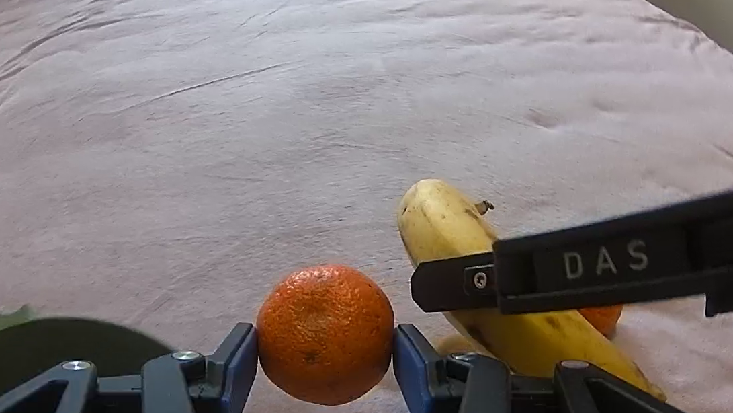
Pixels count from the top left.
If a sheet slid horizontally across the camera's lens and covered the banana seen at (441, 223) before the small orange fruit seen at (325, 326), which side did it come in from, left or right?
right
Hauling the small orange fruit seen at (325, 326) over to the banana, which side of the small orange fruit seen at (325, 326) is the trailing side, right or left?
left
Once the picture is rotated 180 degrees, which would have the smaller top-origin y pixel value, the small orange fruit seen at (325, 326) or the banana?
the small orange fruit
